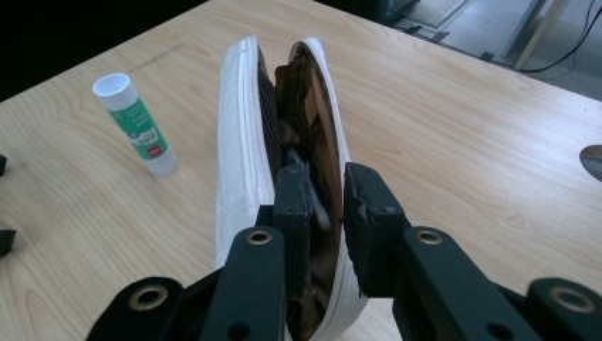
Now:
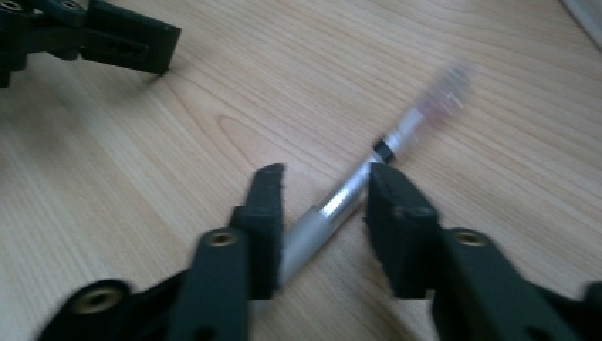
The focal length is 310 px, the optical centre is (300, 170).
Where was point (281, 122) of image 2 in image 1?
[63, 297]
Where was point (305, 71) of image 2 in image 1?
[93, 256]
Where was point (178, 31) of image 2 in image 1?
[14, 232]
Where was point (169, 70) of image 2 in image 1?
[11, 251]
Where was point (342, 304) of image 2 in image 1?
out of view
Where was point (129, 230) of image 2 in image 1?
out of view
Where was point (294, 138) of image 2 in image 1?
[66, 309]
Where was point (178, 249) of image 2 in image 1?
out of view
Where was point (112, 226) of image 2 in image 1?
out of view
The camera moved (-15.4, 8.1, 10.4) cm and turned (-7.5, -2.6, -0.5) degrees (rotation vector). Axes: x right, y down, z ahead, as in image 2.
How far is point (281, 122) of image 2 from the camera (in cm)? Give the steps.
In image 1: (63, 297)
Lens distortion: small
With the camera's turn undone = (63, 297) rotated by (7.5, 2.6, 0.5) degrees = (93, 247)
Disparity in x = 93 - 281 = -188 px
Pixels from centre = 93 - 300 = -207 px
Depth = (focal length × move right - pixels from centre × move ahead) / disparity = (310 × (-15.4) - (-207) × 10.4) / (-188) = (-4774 - (-2152.8)) / (-188) = -2621.2 / (-188) = 13.9 cm
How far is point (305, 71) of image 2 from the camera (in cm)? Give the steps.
In image 1: (93, 256)
Lens distortion: small
With the camera's turn undone = (93, 256) rotated by (7.5, 2.6, 0.5) degrees = (117, 210)
Disparity in x = 117 - 305 = -188 px
Pixels from centre = 117 - 300 = -183 px
Depth = (focal length × move right - pixels from centre × move ahead) / disparity = (310 × (-15.4) - (-183) × 10.4) / (-188) = (-4774 - (-1903.2)) / (-188) = -2870.8 / (-188) = 15.3 cm
